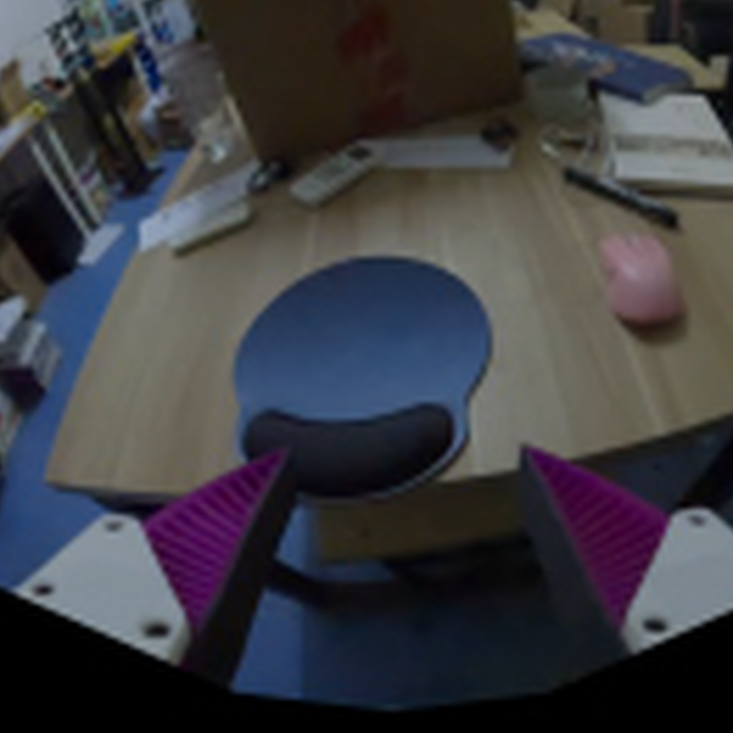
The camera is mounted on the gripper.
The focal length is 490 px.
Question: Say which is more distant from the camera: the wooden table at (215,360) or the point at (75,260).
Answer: point at (75,260)

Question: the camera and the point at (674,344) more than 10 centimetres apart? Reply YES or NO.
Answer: YES

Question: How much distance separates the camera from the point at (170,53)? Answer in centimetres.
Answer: 60.9

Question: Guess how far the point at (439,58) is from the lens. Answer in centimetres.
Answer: 56.1

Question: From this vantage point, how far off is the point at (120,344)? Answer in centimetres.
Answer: 52.1

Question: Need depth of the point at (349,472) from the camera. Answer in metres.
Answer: 0.338

